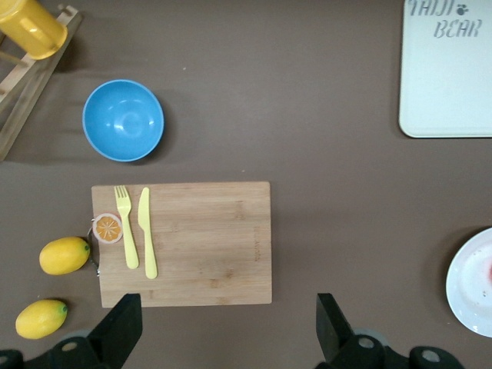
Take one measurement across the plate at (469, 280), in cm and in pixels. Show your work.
Actual size ≈ 17.3 cm
Edges: (468, 240), (468, 328)
Size in the image = 328 − 240 = 88 px
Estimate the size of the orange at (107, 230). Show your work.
Actual size ≈ 5.7 cm
Edges: (107, 213), (107, 243)
Size in the image = 243 − 213 = 30 px
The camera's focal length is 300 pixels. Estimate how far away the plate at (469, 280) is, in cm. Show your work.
Depth = focal length × actual size / size in the image = 300 × 17.3 / 88 = 59.0 cm
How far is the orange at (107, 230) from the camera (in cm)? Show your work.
Depth = focal length × actual size / size in the image = 300 × 5.7 / 30 = 57.0 cm
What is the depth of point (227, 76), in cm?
54.3
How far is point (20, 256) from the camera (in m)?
0.574
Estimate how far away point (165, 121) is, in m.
0.550
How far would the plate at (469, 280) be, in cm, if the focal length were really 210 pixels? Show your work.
Depth = focal length × actual size / size in the image = 210 × 17.3 / 88 = 41.3 cm
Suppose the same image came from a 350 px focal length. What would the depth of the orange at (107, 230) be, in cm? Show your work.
Depth = focal length × actual size / size in the image = 350 × 5.7 / 30 = 66.5 cm
